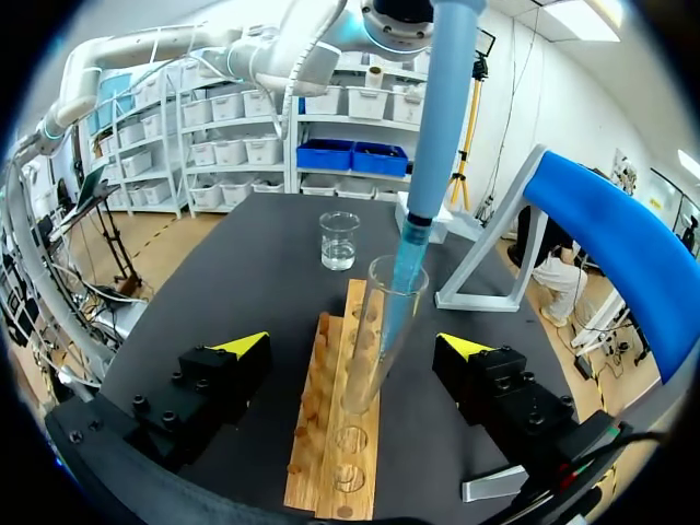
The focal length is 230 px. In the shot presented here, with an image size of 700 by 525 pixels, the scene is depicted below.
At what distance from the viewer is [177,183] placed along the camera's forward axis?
6.656 feet

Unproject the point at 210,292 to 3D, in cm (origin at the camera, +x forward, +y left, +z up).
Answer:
(31.8, 23.3, -6.0)

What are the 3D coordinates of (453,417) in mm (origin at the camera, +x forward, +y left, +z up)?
(196, -111, -183)

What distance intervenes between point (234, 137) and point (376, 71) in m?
1.54

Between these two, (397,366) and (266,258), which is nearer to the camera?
(397,366)

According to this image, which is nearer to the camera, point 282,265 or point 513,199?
point 513,199

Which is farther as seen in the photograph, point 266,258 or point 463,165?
point 463,165

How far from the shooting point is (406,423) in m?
0.19

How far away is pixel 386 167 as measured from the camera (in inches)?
63.79

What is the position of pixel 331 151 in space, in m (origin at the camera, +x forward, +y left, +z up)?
(1.561, 0.166, 0.758)

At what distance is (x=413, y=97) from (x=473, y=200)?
1427 mm

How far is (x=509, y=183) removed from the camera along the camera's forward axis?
6.945 feet

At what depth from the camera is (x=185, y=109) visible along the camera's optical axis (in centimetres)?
134.8

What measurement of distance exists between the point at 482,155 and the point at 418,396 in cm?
248.2

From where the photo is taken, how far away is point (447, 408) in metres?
0.20

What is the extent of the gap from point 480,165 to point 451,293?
7.629 ft

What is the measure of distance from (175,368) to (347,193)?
181.1cm

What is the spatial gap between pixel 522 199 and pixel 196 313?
47.2cm

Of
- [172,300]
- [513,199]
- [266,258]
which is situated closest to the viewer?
[513,199]

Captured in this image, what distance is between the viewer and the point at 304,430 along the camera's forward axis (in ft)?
0.55

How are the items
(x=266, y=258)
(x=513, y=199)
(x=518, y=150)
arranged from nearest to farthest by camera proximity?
(x=513, y=199) → (x=266, y=258) → (x=518, y=150)

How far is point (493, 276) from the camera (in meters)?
0.41

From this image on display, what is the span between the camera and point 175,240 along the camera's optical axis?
1687mm
